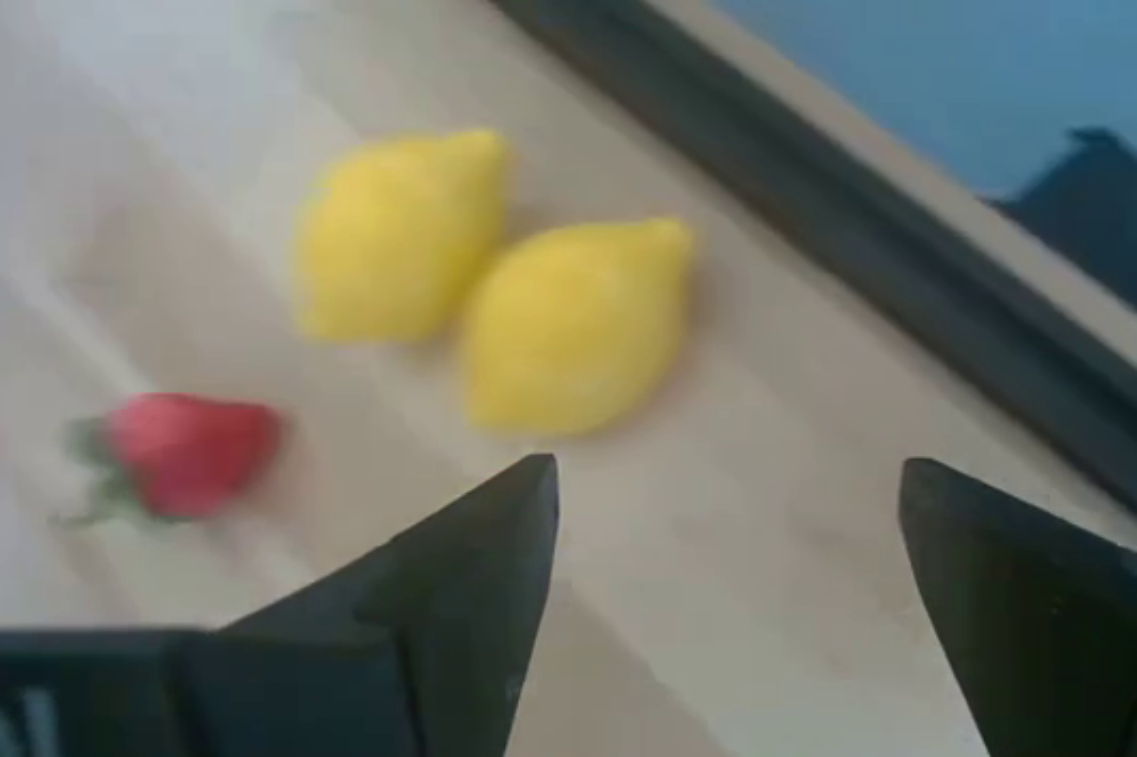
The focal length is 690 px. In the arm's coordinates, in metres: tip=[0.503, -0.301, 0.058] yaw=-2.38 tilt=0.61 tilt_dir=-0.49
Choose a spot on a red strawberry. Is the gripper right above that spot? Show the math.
Red strawberry: pixel (173, 453)
Going straight down, the gripper lands at: (770, 513)
Gap right in the picture ≈ -0.142 m
Gap up in the picture ≈ 0.014 m
Picture right, in the arm's axes = (cos(yaw), sin(yaw)) = (cos(-2.38), sin(-2.38)) = (-0.724, -0.690)
Picture up, in the arm's axes = (-sin(yaw), cos(yaw)) = (0.690, -0.724)
Move = gap right × picture right + gap up × picture up = -0.142 × (-0.724, -0.690) + 0.014 × (0.690, -0.724) = (0.112, 0.088) m
New position = tip + move = (0.503, -0.301) + (0.112, 0.088) = (0.615, -0.213) m
Length of the move = √(0.112² + 0.088²) = 0.142 m
Lined up (within 0.02 m)? 0.142 ≥ 0.02, so no
